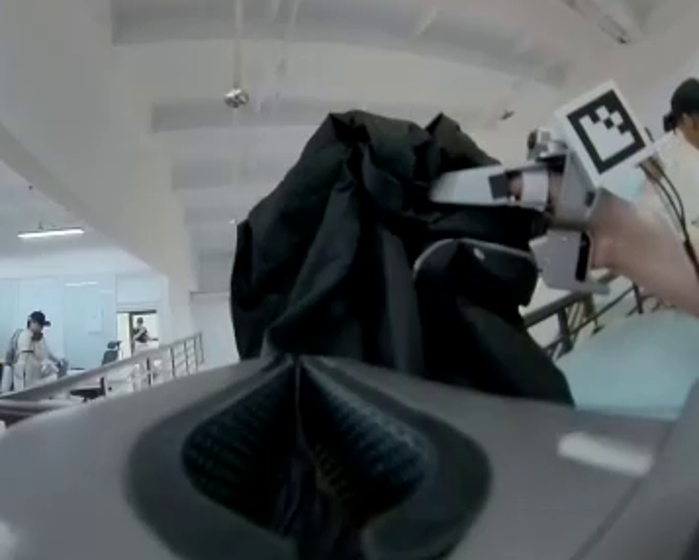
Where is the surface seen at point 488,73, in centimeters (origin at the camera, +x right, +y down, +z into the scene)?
(204.4, -268.9, 335.2)

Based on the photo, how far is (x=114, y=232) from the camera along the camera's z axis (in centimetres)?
211.8

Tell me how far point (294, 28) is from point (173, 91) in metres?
1.576

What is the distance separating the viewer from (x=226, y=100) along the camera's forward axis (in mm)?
1808

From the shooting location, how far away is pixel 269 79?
2.719m

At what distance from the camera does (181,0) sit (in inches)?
56.19

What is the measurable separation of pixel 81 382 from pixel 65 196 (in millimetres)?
1290

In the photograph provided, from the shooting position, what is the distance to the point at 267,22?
1.929 meters

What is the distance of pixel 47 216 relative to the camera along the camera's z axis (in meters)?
3.335

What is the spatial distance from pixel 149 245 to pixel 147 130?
1.534 metres

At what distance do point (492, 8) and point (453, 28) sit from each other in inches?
19.13

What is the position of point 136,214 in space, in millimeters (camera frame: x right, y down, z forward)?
(-2355, -645, 2693)

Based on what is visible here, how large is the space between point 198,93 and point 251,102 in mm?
673

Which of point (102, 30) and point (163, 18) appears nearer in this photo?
point (102, 30)

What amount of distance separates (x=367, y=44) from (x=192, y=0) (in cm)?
169.9

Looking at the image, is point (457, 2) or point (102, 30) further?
point (457, 2)

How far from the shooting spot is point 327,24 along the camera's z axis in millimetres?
2153

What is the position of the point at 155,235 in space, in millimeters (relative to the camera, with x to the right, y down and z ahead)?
(-2708, -529, 3573)

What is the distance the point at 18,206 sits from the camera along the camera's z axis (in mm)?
3055

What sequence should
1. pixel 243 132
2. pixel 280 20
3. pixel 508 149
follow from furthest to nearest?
1. pixel 508 149
2. pixel 243 132
3. pixel 280 20

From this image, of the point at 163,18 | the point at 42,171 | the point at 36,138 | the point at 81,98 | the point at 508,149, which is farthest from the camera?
the point at 508,149

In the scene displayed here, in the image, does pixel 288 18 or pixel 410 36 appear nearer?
pixel 288 18

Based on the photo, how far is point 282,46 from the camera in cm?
208.2
